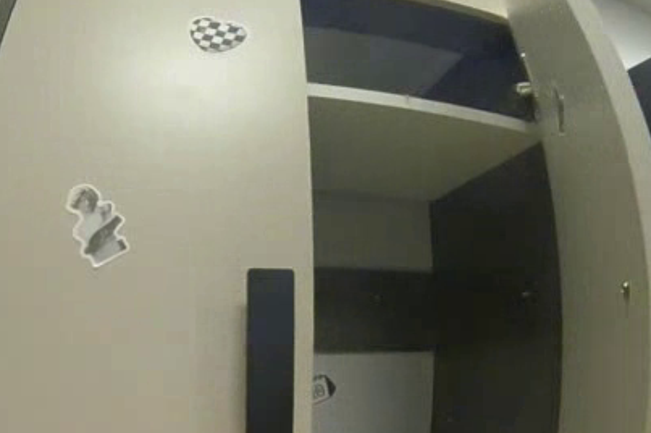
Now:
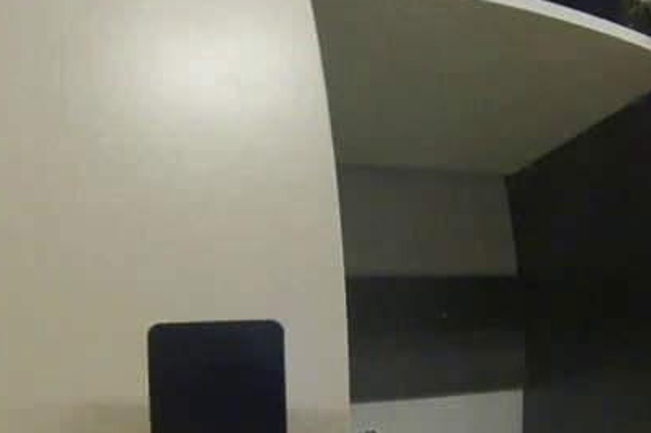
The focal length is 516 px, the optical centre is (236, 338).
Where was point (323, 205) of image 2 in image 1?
[310, 230]
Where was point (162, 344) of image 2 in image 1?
[254, 277]
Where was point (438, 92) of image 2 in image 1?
[381, 152]
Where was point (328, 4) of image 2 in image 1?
[318, 113]
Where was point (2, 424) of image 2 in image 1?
[166, 314]
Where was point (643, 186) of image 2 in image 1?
[513, 215]
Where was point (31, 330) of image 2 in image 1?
[184, 274]
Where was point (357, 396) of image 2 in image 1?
[315, 350]
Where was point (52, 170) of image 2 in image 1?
[193, 204]
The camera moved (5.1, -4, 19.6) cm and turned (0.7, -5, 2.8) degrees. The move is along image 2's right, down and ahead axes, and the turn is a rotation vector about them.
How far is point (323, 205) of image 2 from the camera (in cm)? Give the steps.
Match in image 1: (310, 230)
Lens distortion: too large to triangulate
Depth by eye ~ 14.1 cm
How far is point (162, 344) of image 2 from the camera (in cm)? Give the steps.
Match in image 1: (254, 277)
Lens distortion: too large to triangulate
Depth by eye ~ 10.8 cm
